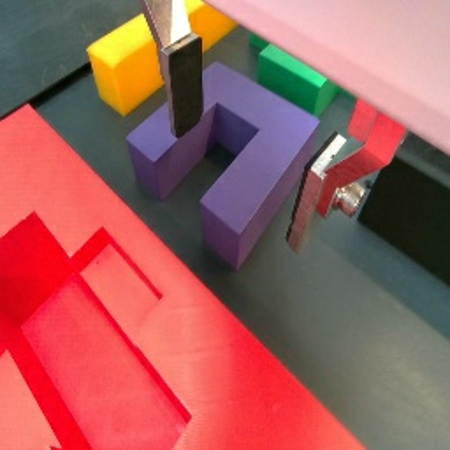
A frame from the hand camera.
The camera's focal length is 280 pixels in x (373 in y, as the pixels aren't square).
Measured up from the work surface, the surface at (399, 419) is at 0.0 centimetres.
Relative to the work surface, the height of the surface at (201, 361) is 5.3 centimetres.
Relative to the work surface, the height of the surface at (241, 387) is 5.3 centimetres.
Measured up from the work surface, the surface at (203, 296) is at 5.3 centimetres.
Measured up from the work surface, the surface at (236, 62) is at 0.0 centimetres.
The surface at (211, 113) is 2.5 centimetres above the work surface.
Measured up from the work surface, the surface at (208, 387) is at 5.3 centimetres.
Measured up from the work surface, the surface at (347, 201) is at 6.9 centimetres.
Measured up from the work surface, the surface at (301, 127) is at 3.0 centimetres.
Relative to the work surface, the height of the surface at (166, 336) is 5.3 centimetres.
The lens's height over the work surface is 15.5 centimetres.
